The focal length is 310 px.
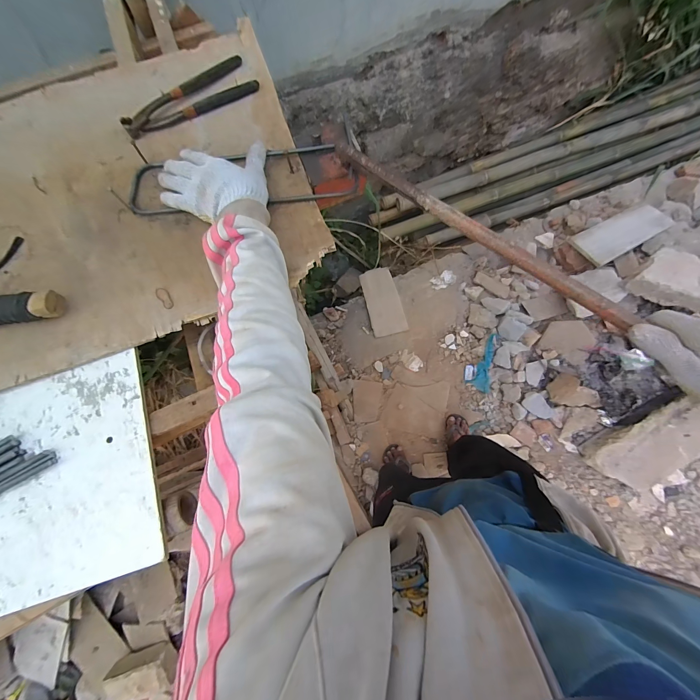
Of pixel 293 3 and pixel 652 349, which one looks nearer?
pixel 652 349

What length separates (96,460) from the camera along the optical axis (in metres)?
0.40

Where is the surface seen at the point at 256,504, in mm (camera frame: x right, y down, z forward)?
(-60, 100, 203)

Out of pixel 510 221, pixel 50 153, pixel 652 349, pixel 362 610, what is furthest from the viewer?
pixel 510 221

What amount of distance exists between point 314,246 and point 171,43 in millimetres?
645

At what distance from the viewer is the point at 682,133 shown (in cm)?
176.9

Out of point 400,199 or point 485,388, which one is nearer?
point 485,388

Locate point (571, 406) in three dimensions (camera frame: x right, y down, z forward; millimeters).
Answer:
(918, 235, 1303)

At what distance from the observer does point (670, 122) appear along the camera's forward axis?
1.77 m

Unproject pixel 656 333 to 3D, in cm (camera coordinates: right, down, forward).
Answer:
(32.2, -1.7, 33.0)

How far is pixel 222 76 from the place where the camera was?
532 mm

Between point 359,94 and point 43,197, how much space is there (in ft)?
4.25

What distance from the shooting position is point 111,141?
511 millimetres

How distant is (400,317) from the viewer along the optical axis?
4.860ft

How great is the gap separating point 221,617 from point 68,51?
1339 mm

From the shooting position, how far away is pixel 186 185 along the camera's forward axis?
460mm

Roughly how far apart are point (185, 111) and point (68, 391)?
46.5 centimetres

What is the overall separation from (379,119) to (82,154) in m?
1.31

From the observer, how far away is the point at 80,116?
0.52 meters

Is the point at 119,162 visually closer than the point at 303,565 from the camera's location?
No

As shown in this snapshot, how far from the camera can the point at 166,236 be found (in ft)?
1.54

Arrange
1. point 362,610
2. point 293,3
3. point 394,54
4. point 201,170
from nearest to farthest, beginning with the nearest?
1. point 362,610
2. point 201,170
3. point 293,3
4. point 394,54

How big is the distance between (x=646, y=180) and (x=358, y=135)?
148.7 cm
